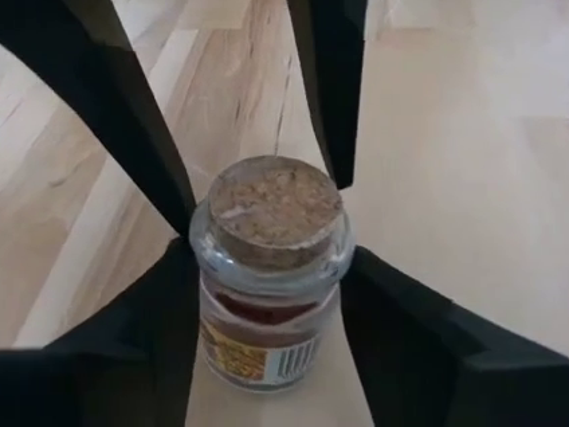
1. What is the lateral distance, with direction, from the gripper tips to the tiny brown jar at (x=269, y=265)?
left by 0.003 metres
